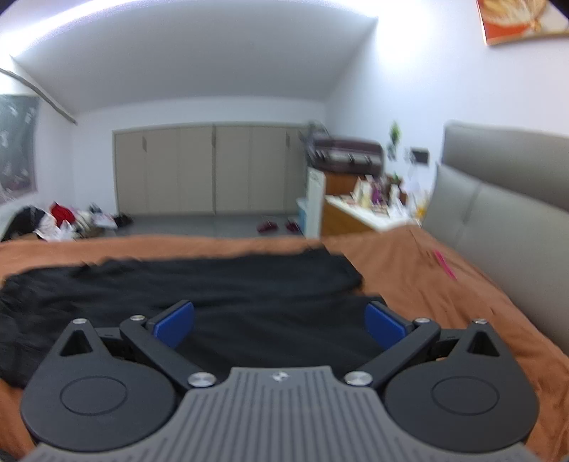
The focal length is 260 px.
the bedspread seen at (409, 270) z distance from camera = 61 cm
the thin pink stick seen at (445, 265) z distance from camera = 59 cm
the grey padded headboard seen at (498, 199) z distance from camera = 64 cm
